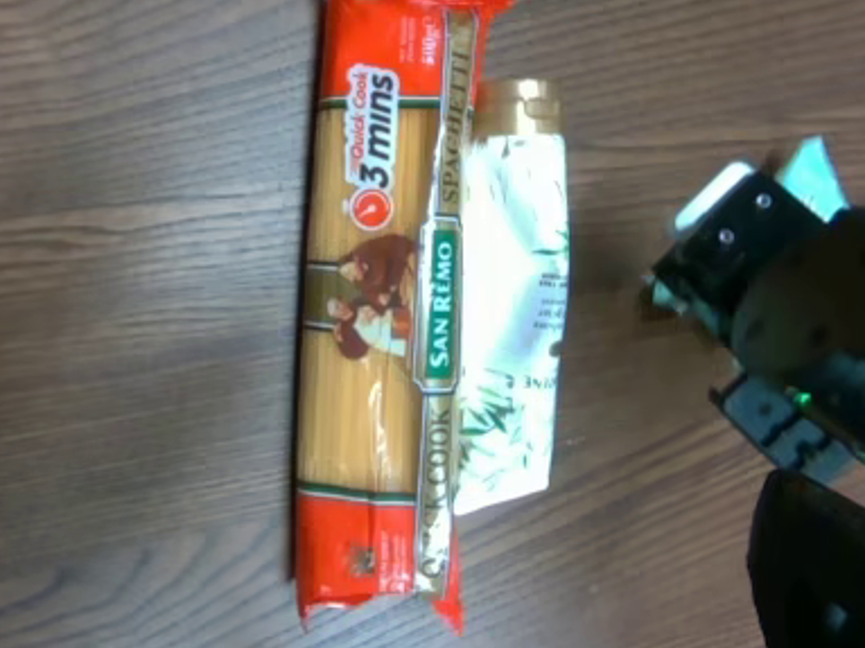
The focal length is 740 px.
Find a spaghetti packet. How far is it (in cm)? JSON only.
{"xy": [403, 34], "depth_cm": 33.5}
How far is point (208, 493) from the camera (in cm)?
35.4
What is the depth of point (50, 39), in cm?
33.7
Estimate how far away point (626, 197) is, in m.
0.409
